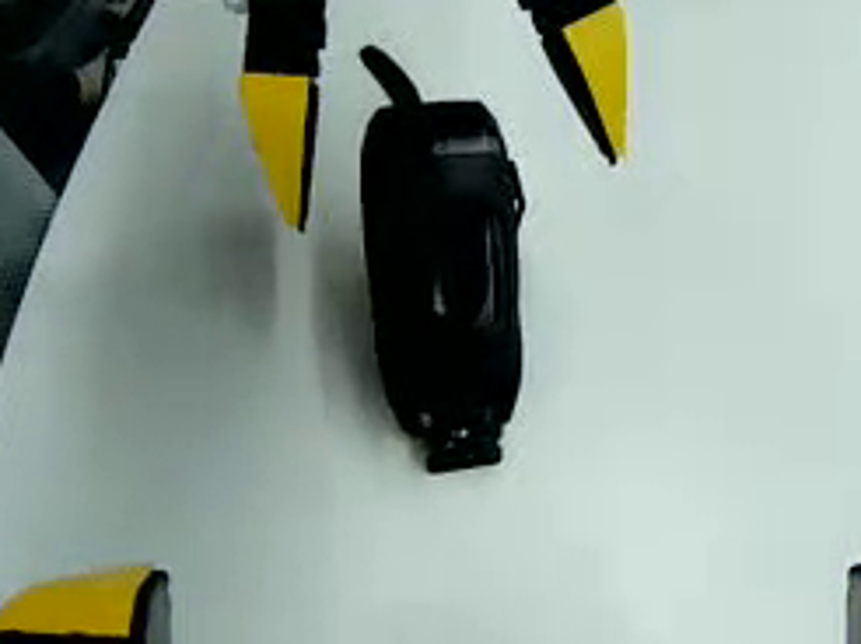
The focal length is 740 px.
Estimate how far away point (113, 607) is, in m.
0.071
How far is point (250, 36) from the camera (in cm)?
20.0
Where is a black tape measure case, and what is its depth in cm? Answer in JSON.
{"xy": [442, 194], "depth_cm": 20.4}
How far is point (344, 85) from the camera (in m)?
0.408
